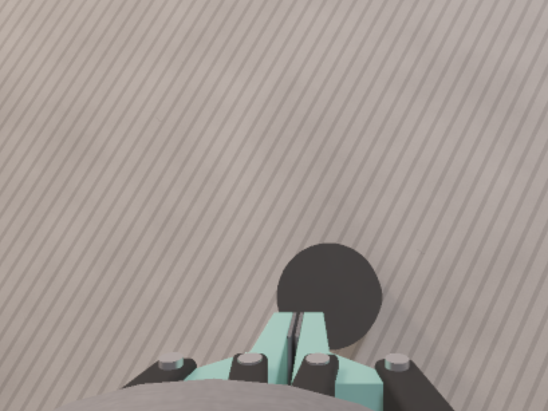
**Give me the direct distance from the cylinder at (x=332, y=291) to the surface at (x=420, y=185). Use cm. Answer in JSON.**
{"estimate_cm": 11.2}

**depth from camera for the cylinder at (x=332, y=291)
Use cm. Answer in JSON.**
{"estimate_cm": 19.1}

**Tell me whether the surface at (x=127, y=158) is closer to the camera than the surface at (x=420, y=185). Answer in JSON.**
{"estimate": false}

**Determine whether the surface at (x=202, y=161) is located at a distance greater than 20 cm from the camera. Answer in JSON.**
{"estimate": true}

